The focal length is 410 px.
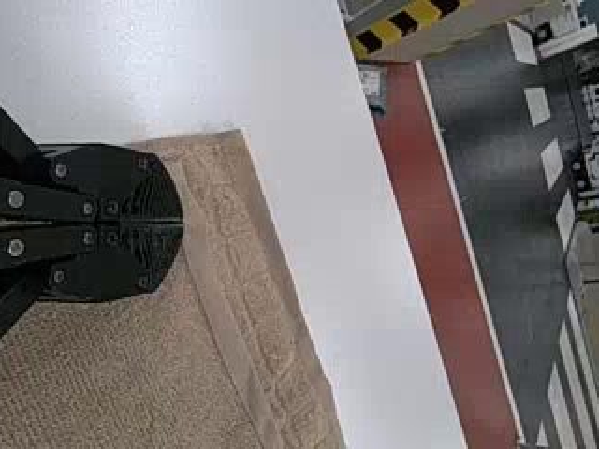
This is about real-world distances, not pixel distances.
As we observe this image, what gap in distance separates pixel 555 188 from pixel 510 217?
9.417ft

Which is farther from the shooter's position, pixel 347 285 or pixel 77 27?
pixel 347 285

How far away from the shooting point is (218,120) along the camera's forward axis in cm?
25.3

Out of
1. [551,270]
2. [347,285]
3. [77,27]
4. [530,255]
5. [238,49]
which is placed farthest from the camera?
[551,270]

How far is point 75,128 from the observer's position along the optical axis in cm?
19.2

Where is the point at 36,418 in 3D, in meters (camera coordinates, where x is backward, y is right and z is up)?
(-0.159, -0.100, -0.074)

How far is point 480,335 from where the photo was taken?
8.784ft

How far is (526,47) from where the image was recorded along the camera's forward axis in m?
6.295

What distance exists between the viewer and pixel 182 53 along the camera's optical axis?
0.795 ft

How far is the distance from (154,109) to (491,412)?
3.034 m

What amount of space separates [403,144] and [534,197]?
3.324m

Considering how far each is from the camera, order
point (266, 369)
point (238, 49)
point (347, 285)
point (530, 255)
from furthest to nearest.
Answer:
point (530, 255), point (347, 285), point (238, 49), point (266, 369)

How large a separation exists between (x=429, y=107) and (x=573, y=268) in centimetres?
434.8

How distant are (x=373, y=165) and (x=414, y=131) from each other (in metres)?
2.237

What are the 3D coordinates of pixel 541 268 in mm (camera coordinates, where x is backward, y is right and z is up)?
(-4376, 2705, -491)

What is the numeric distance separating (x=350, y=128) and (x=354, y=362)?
0.199 m

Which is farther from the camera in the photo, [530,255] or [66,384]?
[530,255]

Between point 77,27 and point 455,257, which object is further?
point 455,257

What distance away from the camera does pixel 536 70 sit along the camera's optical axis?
6547 mm

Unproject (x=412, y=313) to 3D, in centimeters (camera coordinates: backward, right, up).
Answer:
(-39.2, 11.1, -8.7)

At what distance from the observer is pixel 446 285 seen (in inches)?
94.85

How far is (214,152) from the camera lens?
239mm

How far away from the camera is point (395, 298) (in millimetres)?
373
